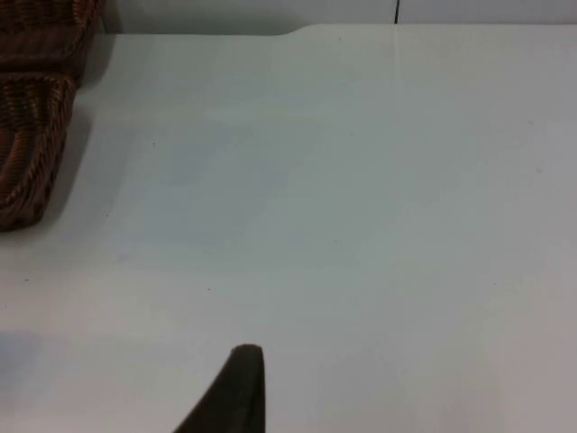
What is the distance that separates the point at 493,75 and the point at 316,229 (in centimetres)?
31.6

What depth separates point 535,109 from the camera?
609 mm

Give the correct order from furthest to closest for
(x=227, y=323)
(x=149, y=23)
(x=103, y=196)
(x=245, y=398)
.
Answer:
(x=149, y=23) → (x=103, y=196) → (x=227, y=323) → (x=245, y=398)

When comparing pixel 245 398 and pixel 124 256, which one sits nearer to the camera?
pixel 245 398

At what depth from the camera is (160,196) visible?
54.4 cm

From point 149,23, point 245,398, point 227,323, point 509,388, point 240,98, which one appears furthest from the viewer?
point 149,23

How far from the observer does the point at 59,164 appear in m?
0.548

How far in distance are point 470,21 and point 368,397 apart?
1.771 feet

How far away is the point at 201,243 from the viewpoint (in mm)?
504

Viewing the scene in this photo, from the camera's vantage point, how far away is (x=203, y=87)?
0.655 meters

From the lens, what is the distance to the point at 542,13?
0.712 meters

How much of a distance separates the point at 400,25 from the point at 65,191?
470mm

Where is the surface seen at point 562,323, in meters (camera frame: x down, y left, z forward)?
(0.072, -0.218, 0.440)

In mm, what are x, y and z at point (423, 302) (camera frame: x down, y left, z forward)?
(58, -112, 456)

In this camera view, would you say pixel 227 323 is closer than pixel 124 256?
Yes

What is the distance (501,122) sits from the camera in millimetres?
598

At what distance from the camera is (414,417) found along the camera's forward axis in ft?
1.296

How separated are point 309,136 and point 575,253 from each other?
280mm

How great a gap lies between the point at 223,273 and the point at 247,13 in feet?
1.357

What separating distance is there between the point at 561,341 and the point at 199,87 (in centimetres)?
46.5

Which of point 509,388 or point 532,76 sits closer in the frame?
point 509,388

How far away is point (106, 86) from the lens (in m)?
0.663

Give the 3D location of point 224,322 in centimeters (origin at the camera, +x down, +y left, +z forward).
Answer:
(7.4, 5.1, 45.0)
